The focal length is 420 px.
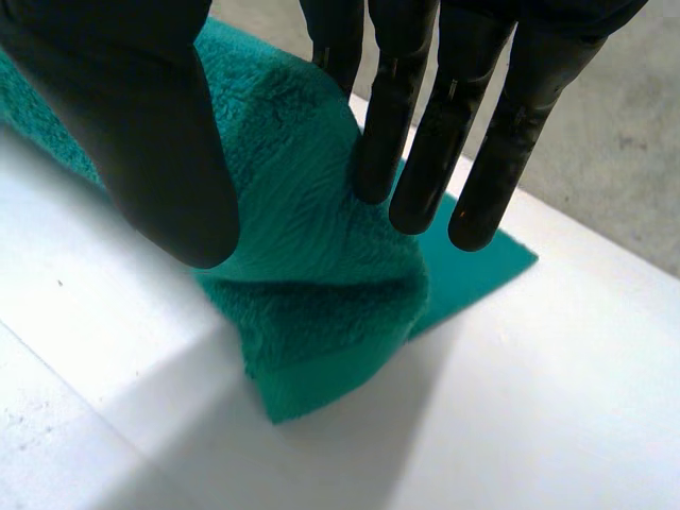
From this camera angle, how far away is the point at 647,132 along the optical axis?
1.558 feet

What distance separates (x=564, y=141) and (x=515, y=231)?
170mm

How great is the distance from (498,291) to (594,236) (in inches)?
9.75

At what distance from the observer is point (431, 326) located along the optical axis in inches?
11.40

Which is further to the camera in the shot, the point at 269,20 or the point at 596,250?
the point at 269,20

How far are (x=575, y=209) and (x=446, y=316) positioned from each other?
345 millimetres

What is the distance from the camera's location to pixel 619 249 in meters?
0.500

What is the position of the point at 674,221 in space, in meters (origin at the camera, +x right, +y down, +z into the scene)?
(0.402, -0.036, 0.492)

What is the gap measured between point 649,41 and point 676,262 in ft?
0.848

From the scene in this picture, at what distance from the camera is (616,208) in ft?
1.690

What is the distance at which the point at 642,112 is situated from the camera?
1.546 feet

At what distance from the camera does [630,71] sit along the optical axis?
46.4 cm

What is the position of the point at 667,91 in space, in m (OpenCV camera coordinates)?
(0.364, -0.175, 0.455)

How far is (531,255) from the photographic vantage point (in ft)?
1.320

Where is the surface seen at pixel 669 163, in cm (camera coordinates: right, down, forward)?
(38.2, -10.1, 47.5)

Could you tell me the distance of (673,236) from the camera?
1.634 feet

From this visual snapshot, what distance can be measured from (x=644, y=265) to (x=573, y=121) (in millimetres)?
191

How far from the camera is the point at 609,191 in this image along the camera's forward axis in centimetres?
51.3

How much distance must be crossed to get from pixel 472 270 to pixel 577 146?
0.927 ft

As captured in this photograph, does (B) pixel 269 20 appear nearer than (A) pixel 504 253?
No
